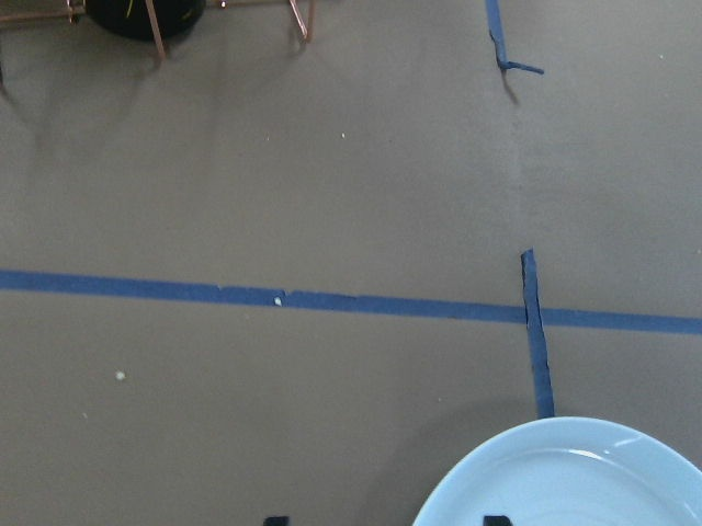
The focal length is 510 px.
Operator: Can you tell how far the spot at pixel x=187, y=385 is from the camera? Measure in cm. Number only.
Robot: 23.3
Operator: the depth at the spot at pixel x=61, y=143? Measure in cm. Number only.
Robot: 26.5
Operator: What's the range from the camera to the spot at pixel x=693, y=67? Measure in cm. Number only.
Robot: 38.0
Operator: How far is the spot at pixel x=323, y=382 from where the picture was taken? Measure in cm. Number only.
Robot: 24.4
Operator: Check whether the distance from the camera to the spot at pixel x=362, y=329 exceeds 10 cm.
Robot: Yes
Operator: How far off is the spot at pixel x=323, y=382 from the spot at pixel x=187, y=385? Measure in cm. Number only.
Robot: 6.2
